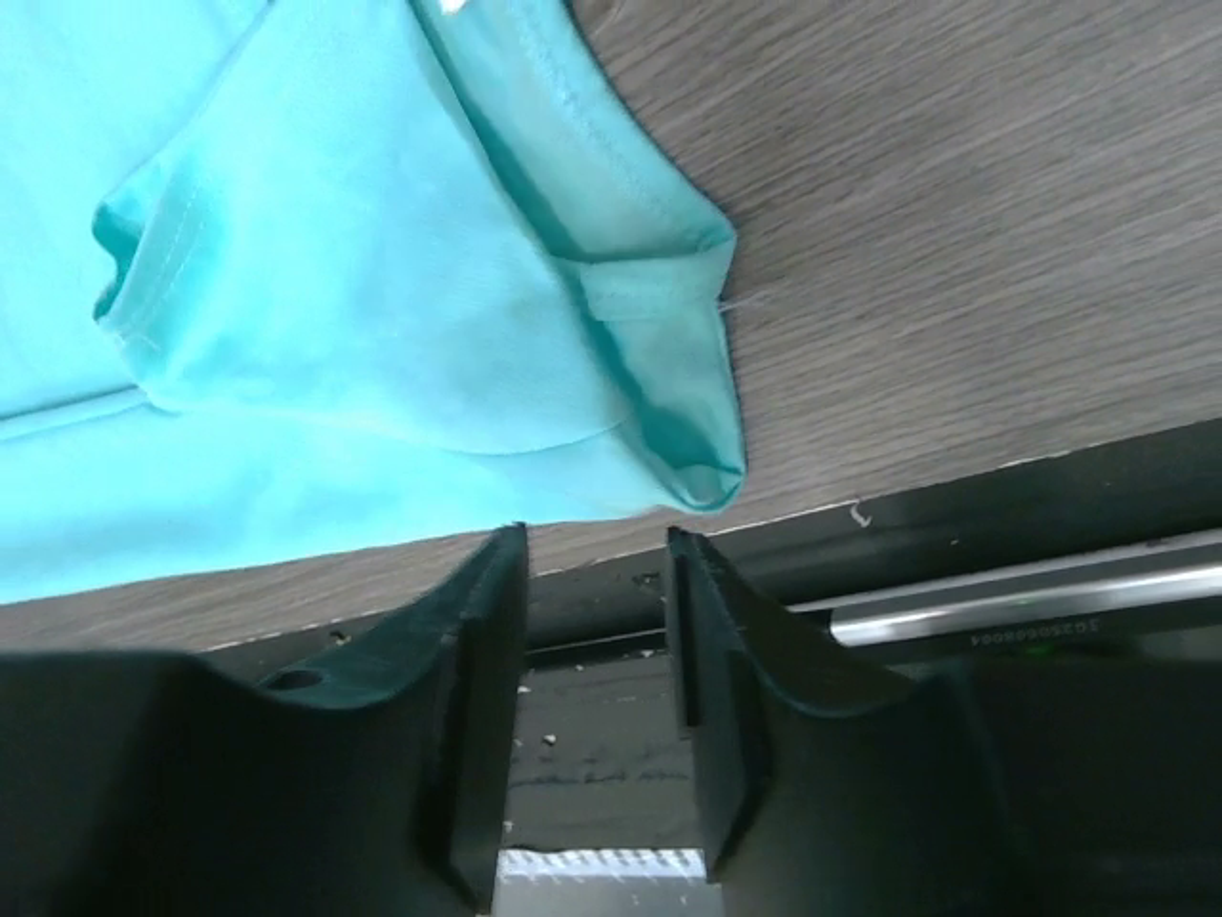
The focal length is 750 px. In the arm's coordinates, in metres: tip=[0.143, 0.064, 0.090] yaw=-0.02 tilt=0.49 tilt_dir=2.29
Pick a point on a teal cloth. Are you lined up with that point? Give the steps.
Teal cloth: at (388, 295)
Spot straight below the gripper: (694, 396)
Gap right in the image ≈ -0.091 m
Gap up in the image ≈ 0.022 m
Image right, in the arm's axes = (cos(yaw), sin(yaw)) = (cos(-0.02), sin(-0.02)) = (1.000, -0.020)
Image up, in the arm's axes = (-sin(yaw), cos(yaw)) = (0.020, 1.000)
Move = gap right × image right + gap up × image up = -0.091 × (1.000, -0.020) + 0.022 × (0.020, 1.000) = (-0.091, 0.024) m
Target = tip + move = (0.143, 0.064) + (-0.091, 0.024) = (0.052, 0.088) m
Length of the move = √((-0.091)² + 0.024²) = 0.094 m
Lined up (within 0.02 m)? 0.094 ≥ 0.02, so no
